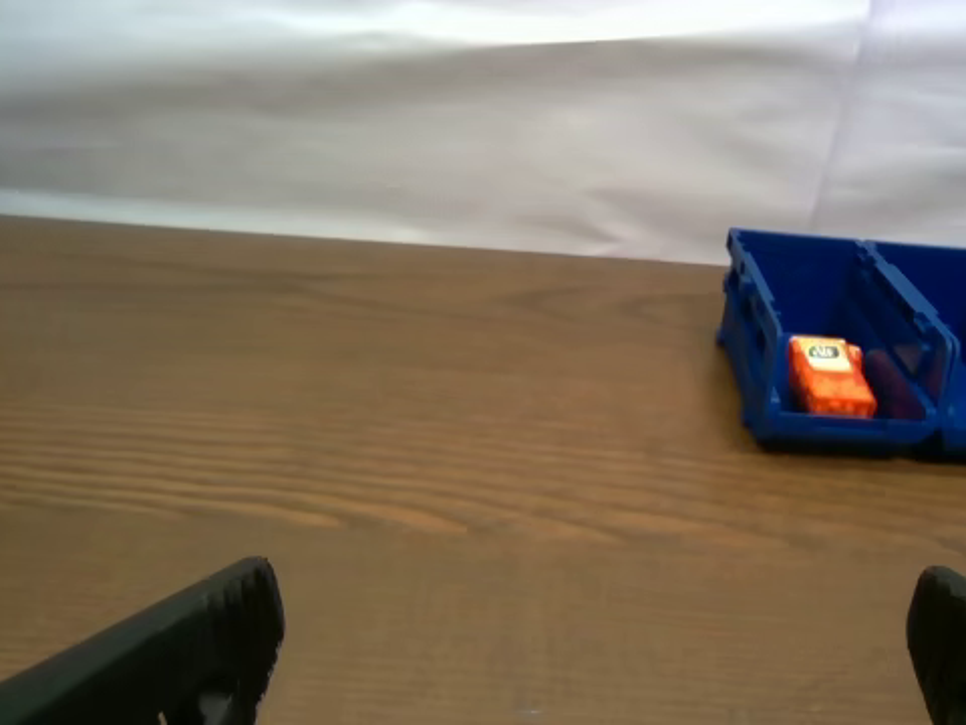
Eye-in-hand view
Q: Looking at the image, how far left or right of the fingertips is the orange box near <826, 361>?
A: right: 5.0 inches
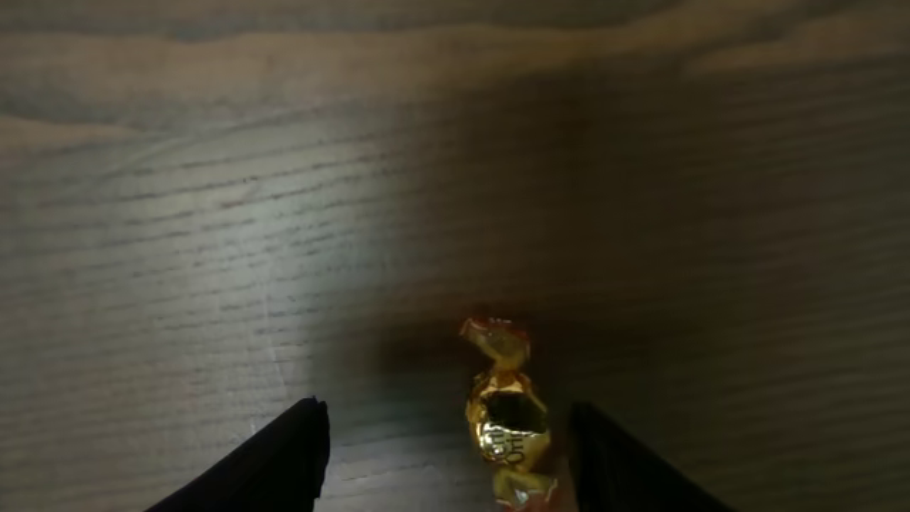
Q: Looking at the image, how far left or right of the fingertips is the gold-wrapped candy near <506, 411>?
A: right: 0.5 inches
